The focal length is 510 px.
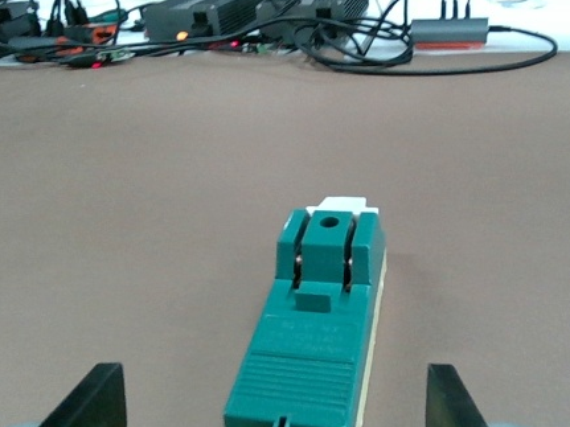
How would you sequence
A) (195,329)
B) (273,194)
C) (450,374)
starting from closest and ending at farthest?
(450,374) < (195,329) < (273,194)

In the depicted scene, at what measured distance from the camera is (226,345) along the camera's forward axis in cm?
24.0

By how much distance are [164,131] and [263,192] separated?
0.534 ft

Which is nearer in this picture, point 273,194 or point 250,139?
point 273,194

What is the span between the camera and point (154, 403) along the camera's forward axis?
0.218 m

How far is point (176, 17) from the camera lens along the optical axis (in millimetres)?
736

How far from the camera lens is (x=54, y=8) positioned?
2.604 ft

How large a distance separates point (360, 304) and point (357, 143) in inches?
8.79

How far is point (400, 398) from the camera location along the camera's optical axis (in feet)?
0.664

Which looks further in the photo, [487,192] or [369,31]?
[369,31]

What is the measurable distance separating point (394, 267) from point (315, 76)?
1.136 ft

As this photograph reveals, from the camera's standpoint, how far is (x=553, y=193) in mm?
312

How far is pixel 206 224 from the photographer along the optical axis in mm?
331

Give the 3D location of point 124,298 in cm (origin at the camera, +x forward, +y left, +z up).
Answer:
(27.9, 8.5, -4.5)

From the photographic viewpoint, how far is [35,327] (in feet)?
0.879

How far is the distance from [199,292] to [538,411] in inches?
6.66

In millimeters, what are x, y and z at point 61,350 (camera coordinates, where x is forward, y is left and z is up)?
(251, 106, -65)

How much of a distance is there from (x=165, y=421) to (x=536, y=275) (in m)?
0.187

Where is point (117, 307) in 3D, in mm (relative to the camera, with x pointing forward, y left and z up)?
(273, 87, -49)

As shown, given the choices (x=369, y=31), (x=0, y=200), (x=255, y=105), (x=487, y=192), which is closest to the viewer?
(x=487, y=192)

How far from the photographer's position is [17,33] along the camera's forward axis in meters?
0.887

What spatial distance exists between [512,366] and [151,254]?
0.206 m

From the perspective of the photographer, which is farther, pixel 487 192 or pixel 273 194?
pixel 273 194
